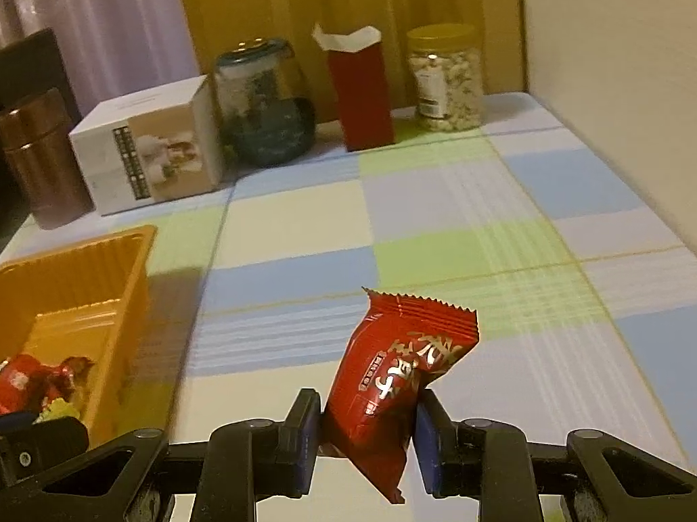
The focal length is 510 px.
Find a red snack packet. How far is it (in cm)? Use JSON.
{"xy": [398, 384], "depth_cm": 12.3}
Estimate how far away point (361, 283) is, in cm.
44.7
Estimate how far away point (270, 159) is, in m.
0.663
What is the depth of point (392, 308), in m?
0.141
